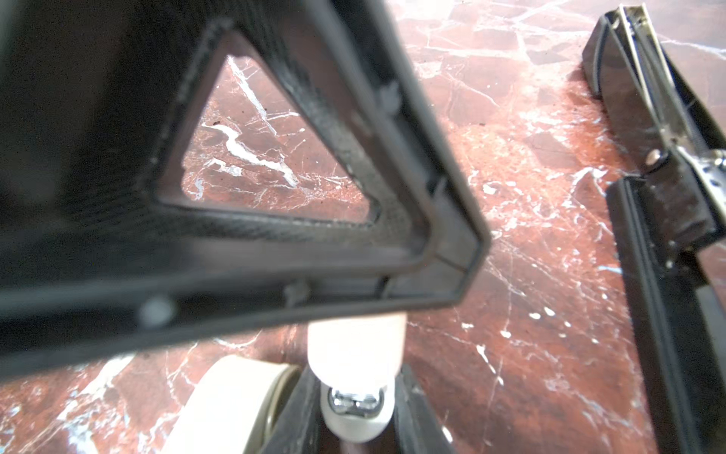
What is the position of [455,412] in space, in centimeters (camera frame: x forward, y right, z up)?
(9.1, 3.6, -6.1)

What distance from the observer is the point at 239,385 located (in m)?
0.08

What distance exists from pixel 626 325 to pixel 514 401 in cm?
5.4

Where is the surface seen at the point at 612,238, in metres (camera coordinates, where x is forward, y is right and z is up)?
(0.117, 0.119, -0.004)

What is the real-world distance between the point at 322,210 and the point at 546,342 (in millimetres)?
118

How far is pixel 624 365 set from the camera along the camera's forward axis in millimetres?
92

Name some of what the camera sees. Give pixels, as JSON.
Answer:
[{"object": "white stapler", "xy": [356, 345]}]

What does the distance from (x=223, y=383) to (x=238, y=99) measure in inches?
9.37

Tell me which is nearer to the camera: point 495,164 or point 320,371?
point 320,371

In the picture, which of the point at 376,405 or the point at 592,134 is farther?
the point at 592,134

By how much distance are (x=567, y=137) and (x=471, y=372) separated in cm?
14.6

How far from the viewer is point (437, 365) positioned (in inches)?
3.93

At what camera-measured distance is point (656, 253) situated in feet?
0.33

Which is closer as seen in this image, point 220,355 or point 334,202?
point 220,355

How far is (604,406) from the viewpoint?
0.09 metres

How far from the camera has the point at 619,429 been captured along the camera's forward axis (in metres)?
0.08

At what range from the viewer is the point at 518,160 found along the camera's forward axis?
0.15 m

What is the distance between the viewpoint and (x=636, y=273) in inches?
4.02
